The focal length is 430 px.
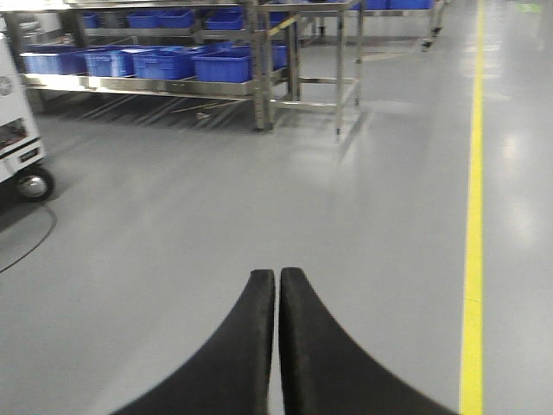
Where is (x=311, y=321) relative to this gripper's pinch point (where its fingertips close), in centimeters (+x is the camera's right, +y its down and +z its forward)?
(0.7, -0.4, -3.3)

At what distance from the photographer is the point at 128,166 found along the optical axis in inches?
100.96

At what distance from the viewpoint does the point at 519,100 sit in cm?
301.5

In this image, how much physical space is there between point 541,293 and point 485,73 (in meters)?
2.67

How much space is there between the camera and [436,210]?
75.30 inches

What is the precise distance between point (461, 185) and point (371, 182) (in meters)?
0.42

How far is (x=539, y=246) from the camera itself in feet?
5.42

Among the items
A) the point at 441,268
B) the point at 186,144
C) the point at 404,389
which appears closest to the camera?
the point at 404,389

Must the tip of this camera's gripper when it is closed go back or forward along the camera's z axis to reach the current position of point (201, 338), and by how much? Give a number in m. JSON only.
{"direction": "forward", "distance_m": 1.264}

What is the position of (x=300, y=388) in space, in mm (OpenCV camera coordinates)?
(4, 31, 67)

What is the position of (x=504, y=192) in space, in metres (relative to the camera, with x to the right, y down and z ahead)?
(1.068, -0.002, 2.007)

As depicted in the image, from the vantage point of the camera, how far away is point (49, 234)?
1.99m

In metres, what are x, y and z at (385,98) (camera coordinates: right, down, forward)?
(0.843, -0.724, 3.270)

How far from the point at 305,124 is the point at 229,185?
3.039ft

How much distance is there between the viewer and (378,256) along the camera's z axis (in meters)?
1.67

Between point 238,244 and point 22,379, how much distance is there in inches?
34.05

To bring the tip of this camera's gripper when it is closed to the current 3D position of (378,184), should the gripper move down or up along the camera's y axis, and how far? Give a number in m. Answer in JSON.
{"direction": "up", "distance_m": 0.071}

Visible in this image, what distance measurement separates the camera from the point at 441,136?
2.60 m

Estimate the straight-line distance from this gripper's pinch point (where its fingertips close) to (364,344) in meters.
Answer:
1.30

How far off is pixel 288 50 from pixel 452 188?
1.69 metres

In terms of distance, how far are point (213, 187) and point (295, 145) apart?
0.65m

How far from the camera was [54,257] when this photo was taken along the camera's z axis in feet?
6.00

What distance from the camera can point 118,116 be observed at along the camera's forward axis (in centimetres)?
337.9

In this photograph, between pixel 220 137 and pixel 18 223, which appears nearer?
pixel 18 223

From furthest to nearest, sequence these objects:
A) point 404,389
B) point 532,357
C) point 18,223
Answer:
point 18,223, point 532,357, point 404,389

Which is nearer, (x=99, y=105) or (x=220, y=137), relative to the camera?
(x=220, y=137)
